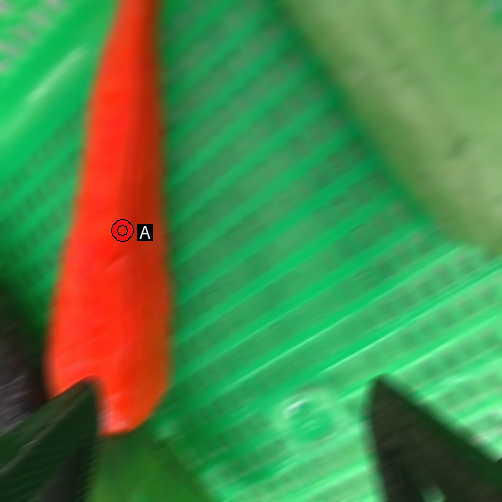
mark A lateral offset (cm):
left 3.3
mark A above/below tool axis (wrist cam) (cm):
up 2.6
